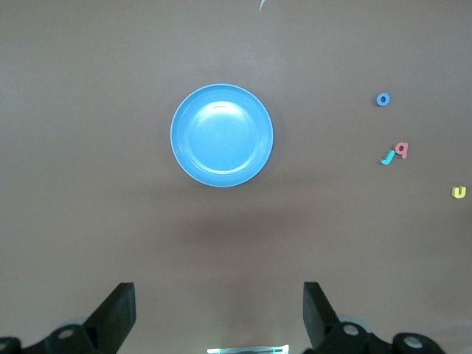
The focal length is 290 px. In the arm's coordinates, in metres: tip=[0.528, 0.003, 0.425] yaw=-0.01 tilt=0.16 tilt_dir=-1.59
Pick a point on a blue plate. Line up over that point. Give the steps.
Blue plate: at (222, 136)
Spot straight below the gripper: (232, 159)
Offset right in the picture ≈ -0.019 m
Offset up in the picture ≈ 0.048 m
Picture right, in the arm's axes = (cos(yaw), sin(yaw)) = (cos(-0.01), sin(-0.01)) = (1.000, -0.010)
Picture up, in the arm's axes = (-sin(yaw), cos(yaw)) = (0.010, 1.000)
Move = offset right × picture right + offset up × picture up = -0.019 × (1.000, -0.010) + 0.048 × (0.010, 1.000) = (-0.019, 0.048) m
New position = tip + move = (0.528, 0.003) + (-0.019, 0.048) = (0.509, 0.051) m
Distance to move = √((-0.019)² + 0.048²) = 0.052 m
Lined up to begin with (within 0.02 m)? 0.052 ≥ 0.02, so no
